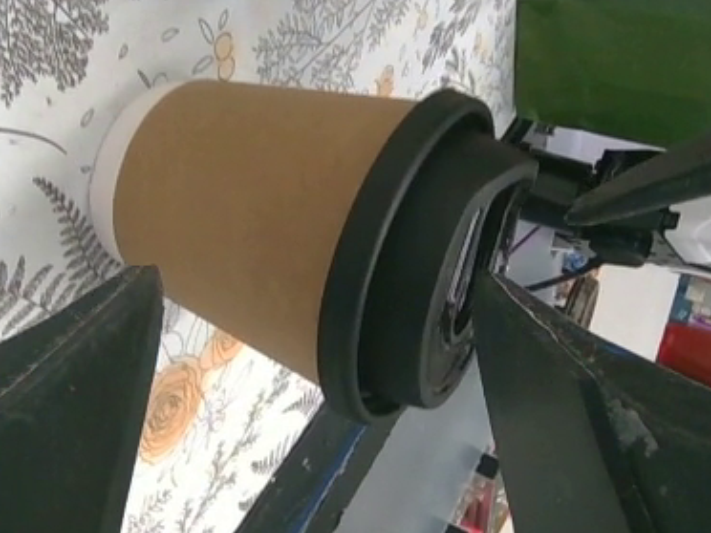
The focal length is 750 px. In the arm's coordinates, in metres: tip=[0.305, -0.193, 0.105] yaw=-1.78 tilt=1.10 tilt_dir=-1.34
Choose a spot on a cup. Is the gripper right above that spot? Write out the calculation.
Cup: pixel (323, 226)
Spot straight below the gripper: (10, 186)
Gap right in the picture ≈ 0.017 m
Gap up in the picture ≈ 0.004 m
Picture right, in the arm's axes = (cos(yaw), sin(yaw)) = (cos(-1.78), sin(-1.78)) = (-0.208, -0.978)
Picture up, in the arm's axes = (-sin(yaw), cos(yaw)) = (0.978, -0.208)
Move = gap right × picture right + gap up × picture up = 0.017 × (-0.208, -0.978) + 0.004 × (0.978, -0.208) = (0.000, -0.017) m
Goal = tip + move = (0.305, -0.193) + (0.000, -0.017) = (0.305, -0.210) m
Distance to move = √(0.000² + (-0.017)²) = 0.017 m
Lined up (within 0.02 m)? 0.017 < 0.02, so yes
